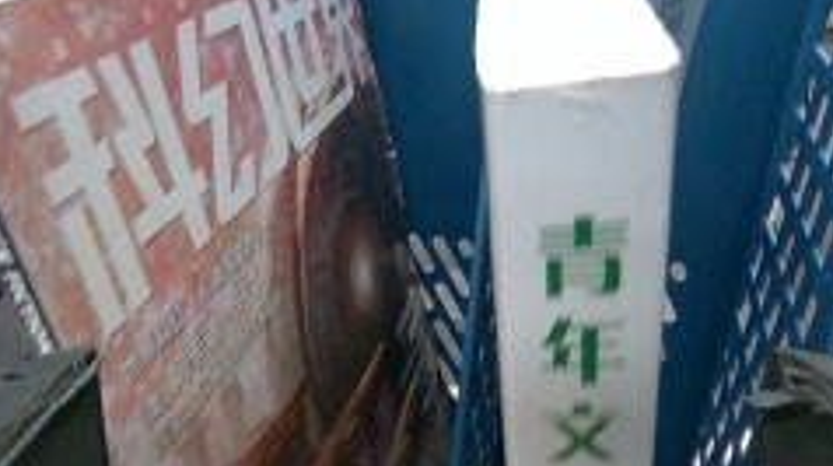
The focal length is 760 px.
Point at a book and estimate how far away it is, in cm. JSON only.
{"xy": [579, 54], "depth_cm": 6.9}
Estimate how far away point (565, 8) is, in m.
0.078
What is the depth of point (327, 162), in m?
0.215
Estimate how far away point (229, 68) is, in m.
0.165
